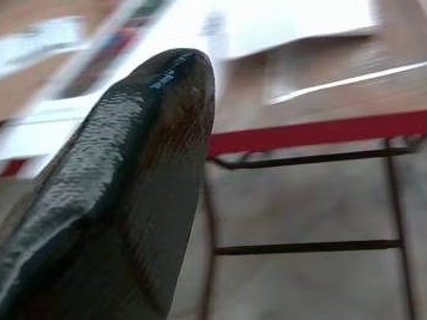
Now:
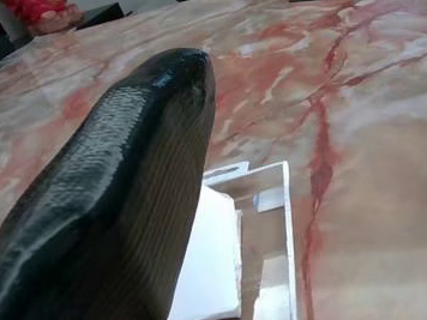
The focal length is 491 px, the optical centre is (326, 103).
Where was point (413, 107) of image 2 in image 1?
out of view
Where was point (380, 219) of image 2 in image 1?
out of view
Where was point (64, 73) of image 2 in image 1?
out of view
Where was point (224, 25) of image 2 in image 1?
out of view
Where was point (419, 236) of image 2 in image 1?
out of view
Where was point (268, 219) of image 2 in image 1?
out of view
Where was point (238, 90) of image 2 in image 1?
out of view
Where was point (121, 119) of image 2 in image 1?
on the gripper
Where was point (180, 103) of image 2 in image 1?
on the gripper
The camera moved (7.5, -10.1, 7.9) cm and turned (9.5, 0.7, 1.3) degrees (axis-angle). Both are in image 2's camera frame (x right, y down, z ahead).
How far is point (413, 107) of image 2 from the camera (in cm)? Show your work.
In image 1: out of view, so can't triangulate
Depth by eye ≈ 38.0 cm
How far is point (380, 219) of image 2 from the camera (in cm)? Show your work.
In image 1: out of view, so can't triangulate
Depth by eye ≈ 28.1 cm
